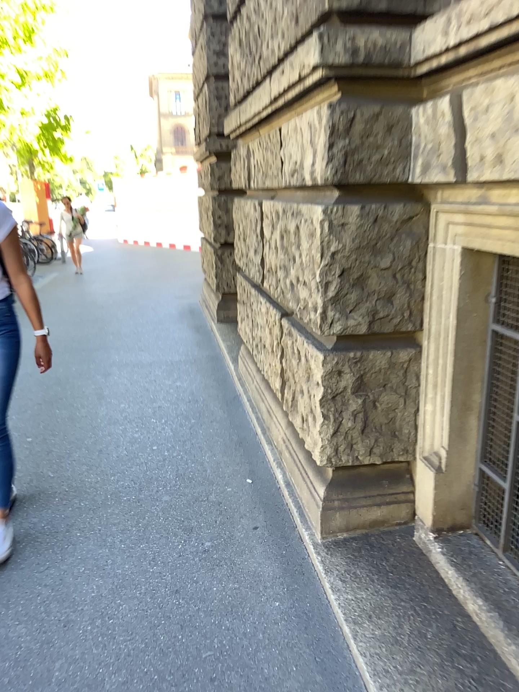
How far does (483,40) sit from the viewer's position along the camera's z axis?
142 centimetres

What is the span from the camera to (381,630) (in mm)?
1754

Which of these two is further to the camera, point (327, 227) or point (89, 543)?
point (89, 543)

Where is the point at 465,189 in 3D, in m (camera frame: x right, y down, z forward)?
(0.59, -0.45, 1.68)

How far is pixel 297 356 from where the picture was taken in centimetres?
237

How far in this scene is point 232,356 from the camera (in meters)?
4.68

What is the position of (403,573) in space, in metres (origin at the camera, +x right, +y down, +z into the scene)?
(0.49, 0.79, 1.98)

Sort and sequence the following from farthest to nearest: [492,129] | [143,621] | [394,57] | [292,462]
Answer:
1. [292,462]
2. [143,621]
3. [394,57]
4. [492,129]

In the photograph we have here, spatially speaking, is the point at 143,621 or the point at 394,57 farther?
the point at 143,621

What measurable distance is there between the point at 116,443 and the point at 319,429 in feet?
5.16

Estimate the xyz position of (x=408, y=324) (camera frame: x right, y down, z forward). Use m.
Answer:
(0.53, -0.07, 2.06)

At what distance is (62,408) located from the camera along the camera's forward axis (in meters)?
3.90

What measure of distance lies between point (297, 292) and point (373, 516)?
0.92 m

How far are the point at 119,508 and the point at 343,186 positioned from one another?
1.70 metres

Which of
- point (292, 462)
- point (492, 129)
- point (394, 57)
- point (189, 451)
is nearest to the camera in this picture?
point (492, 129)

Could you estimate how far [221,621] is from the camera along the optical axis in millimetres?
1885

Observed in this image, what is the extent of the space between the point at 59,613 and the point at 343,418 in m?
1.19

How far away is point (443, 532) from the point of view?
2055 millimetres

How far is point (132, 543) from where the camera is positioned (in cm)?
235

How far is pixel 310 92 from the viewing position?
196 centimetres

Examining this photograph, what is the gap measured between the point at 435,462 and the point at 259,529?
0.81m

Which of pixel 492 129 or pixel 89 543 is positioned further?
pixel 89 543

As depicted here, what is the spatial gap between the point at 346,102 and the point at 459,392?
1013mm
